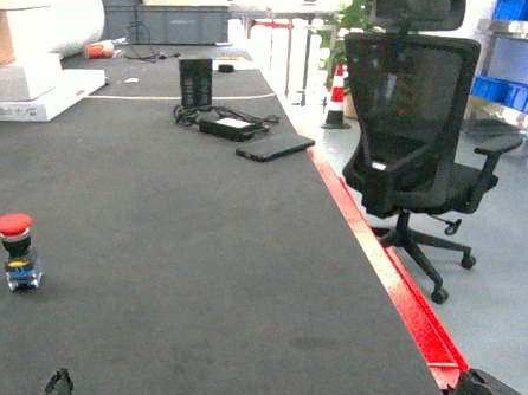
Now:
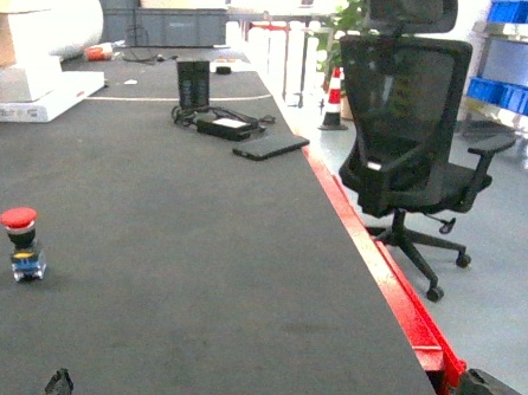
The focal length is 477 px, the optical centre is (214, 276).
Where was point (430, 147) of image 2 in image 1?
[436, 147]
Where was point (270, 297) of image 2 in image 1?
[276, 308]
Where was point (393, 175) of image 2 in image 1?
[398, 175]
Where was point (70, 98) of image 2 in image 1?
[70, 97]
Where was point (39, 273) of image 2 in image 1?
[35, 282]
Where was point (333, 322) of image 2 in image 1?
[342, 335]
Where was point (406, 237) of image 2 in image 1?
[411, 238]
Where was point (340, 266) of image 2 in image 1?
[348, 275]
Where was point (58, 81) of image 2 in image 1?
[58, 79]
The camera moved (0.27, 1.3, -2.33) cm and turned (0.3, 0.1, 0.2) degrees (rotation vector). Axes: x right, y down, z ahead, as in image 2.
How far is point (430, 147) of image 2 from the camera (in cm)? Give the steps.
In image 1: (436, 147)
Lens distortion: small
Corrected for the turn = (436, 147) rotated by (-0.3, -0.1, -0.2) degrees = (434, 149)
Parallax in x = 434 − 430 = 4 px, too small to triangulate
Depth ≈ 170.2 cm
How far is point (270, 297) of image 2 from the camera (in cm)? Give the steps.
In image 1: (276, 308)
Lens distortion: small
Corrected for the turn = (276, 308) rotated by (-0.3, -0.1, -0.2) degrees = (275, 310)
Parallax in y = 310 − 297 = 13 px
Pixels from centre = 310 − 276 = 34 px
Depth = (focal length × move down − pixels from centre × move ahead) ÷ parallax = (477 × 1.3 − 34 × (-2.33)) ÷ 13 = (620.1 − (-79.22)) ÷ 13 = 699.32 ÷ 13 = 53.8 cm
